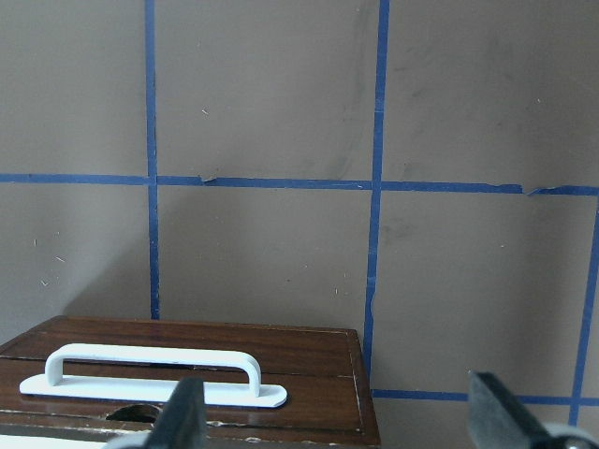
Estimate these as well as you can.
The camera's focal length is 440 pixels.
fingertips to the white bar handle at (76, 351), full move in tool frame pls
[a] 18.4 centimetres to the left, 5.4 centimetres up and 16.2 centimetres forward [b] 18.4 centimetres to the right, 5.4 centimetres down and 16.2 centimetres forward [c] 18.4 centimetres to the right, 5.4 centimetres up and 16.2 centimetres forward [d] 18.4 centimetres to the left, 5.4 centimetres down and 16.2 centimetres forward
d
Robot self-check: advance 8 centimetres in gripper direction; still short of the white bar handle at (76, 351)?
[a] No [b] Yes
b
